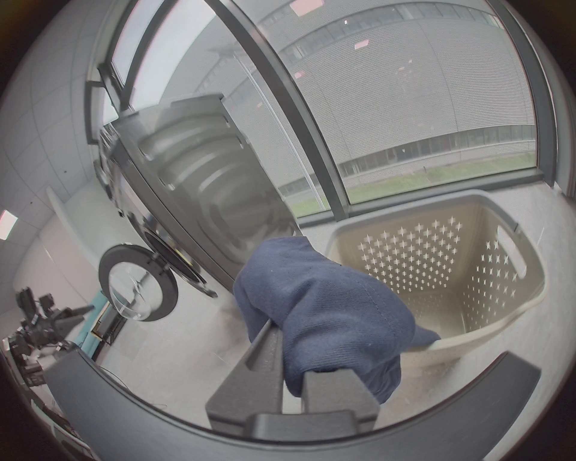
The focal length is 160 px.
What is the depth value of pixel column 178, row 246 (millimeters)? Approximately 299 millimeters.
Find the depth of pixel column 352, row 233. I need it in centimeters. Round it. 34 centimeters from the camera.
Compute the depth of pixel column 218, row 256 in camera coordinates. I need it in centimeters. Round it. Depth: 36 centimeters.
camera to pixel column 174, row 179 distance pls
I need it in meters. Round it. It's about 0.29 meters away.
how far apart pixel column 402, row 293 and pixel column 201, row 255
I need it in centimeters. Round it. My estimate is 61 centimeters.
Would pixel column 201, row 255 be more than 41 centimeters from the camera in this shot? No
